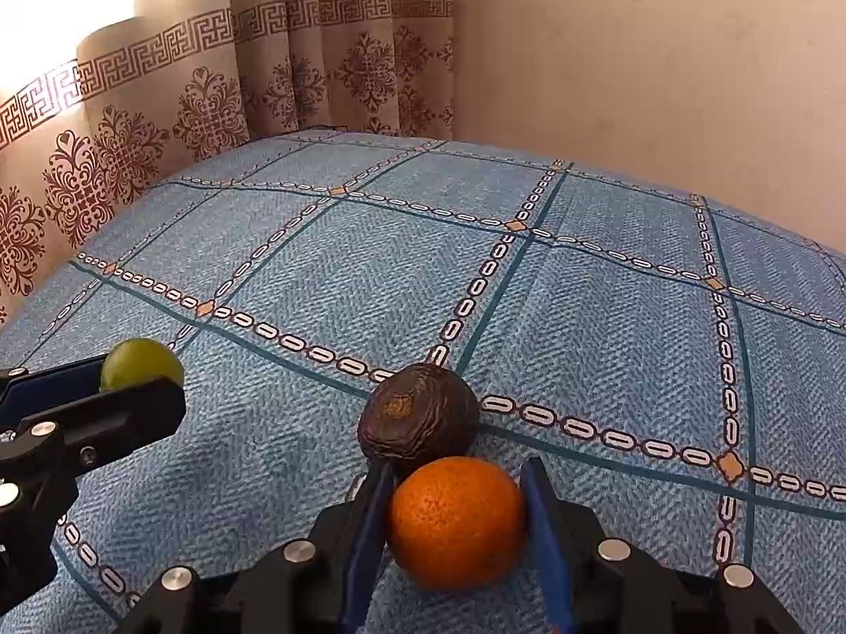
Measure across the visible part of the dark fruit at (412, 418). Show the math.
True size ≈ 4.1 cm
Opposite edges: (358, 438), (474, 396)
Size in the image = √((474 - 358)² + (438 - 396)²) = 123 px
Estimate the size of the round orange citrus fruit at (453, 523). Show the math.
True size ≈ 3.5 cm
Opposite edges: (388, 523), (525, 523)
Size in the image = 525 - 388 = 137 px
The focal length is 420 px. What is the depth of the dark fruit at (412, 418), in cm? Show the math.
Depth = focal length × true size / size in the image = 420 × 4.1 / 123 = 14.0 cm
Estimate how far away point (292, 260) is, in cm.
21.7
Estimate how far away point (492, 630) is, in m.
0.105
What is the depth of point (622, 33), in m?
0.643
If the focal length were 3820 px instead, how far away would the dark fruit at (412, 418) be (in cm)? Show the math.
Depth = focal length × true size / size in the image = 3820 × 4.1 / 123 = 127.3 cm
